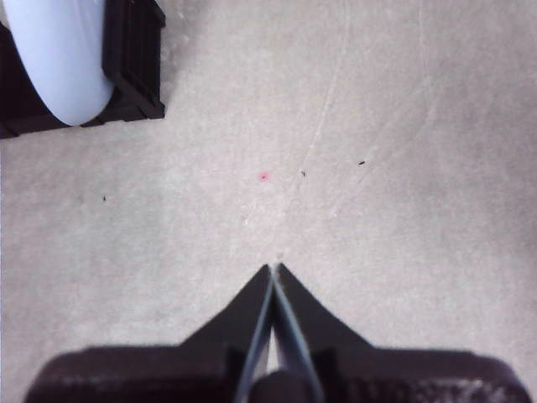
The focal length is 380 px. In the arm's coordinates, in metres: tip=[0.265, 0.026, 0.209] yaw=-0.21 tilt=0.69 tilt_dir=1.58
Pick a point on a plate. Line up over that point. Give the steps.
Plate: at (59, 59)
Going straight down, the gripper lands at: (312, 298)
Gap right in the image ≈ -0.162 m
Gap up in the image ≈ 0.152 m
Image right, in the arm's axes = (cos(yaw), sin(yaw)) = (cos(-0.21), sin(-0.21)) = (0.978, -0.208)
Image up, in the arm's axes = (-sin(yaw), cos(yaw)) = (0.208, 0.978)
Move = gap right · image right + gap up · image up = -0.162 · (0.978, -0.208) + 0.152 · (0.208, 0.978) = (-0.127, 0.182) m
Target = tip + move = (0.265, 0.026) + (-0.127, 0.182) = (0.138, 0.208) m
Length of the move = √((-0.127)² + 0.182²) = 0.222 m
Already lined up (within 0.02 m)? 0.222 ≥ 0.02, so no
